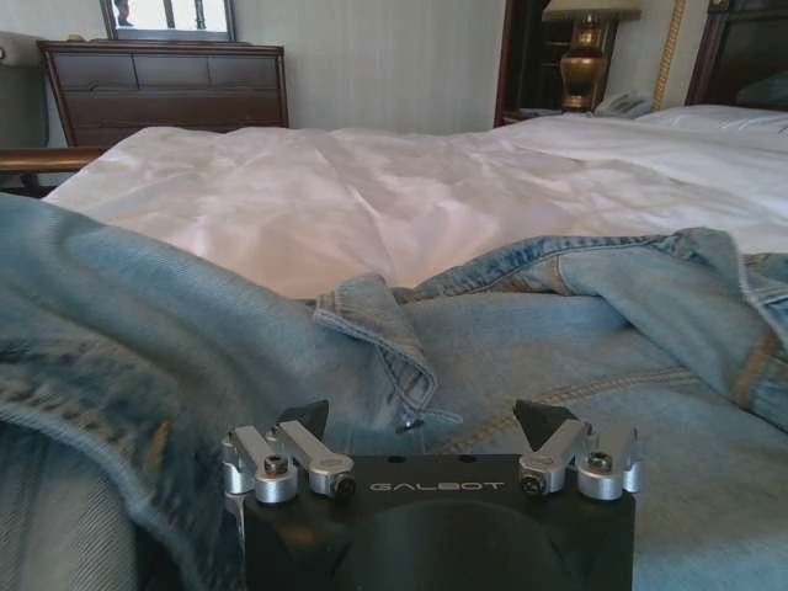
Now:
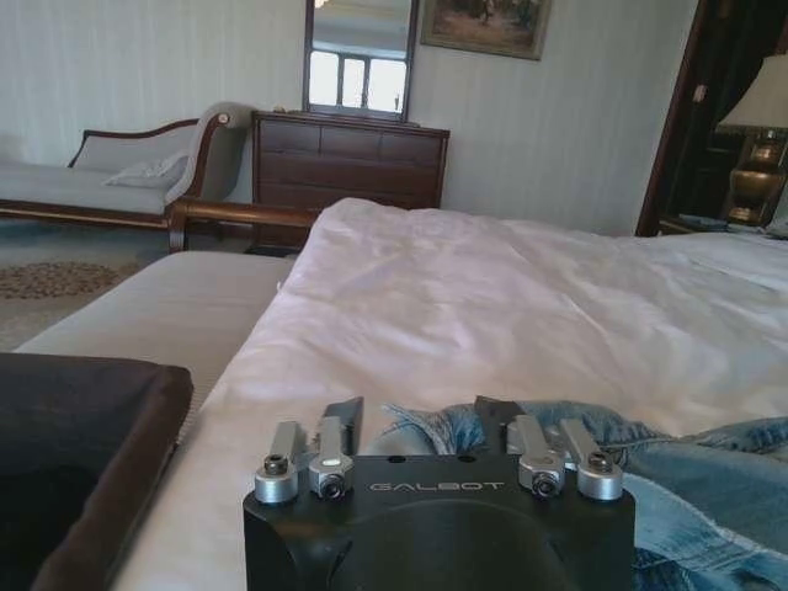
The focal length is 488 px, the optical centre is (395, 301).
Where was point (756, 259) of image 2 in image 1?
[567, 134]
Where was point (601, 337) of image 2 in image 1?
[373, 223]
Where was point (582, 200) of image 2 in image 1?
[438, 108]
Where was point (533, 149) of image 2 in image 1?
[380, 60]
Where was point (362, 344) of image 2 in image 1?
hidden
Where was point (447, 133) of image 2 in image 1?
[281, 50]
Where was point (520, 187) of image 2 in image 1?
[373, 103]
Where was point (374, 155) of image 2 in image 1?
[204, 83]
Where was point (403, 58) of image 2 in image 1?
out of view
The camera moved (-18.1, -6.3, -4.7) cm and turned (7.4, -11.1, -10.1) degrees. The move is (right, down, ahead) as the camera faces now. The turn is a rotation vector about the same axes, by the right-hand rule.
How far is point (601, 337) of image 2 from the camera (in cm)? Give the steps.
Same point in image 1: (373, 223)
Lens distortion: small
Corrected for the turn = (373, 223) rotated by (-7.4, 11.1, 10.1) degrees = (476, 292)
Disparity in x = 476 − 601 = -125 px
Pixels from centre = 476 − 395 = 81 px
Depth = (focal length × move right − pixels from centre × move ahead) ÷ disparity = (488 × (-18.1) − 81 × (-4.7)) ÷ (-125) = (-8832.8 − (-380.7)) ÷ (-125) = -8452.1 ÷ (-125) = 67.6 cm
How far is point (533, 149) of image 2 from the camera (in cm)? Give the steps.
Same point in image 1: (380, 60)
Lens distortion: small
Corrected for the turn = (380, 60) rotated by (-7.4, 11.1, 10.1) degrees = (509, 139)
Disparity in x = 509 − 533 = -24 px
Pixels from centre = 509 − 395 = 114 px
Depth = (focal length × move right − pixels from centre × move ahead) ÷ disparity = (488 × (-18.1) − 114 × (-4.7)) ÷ (-24) = (-8832.8 − (-535.8)) ÷ (-24) = -8297 ÷ (-24) = 345.7 cm
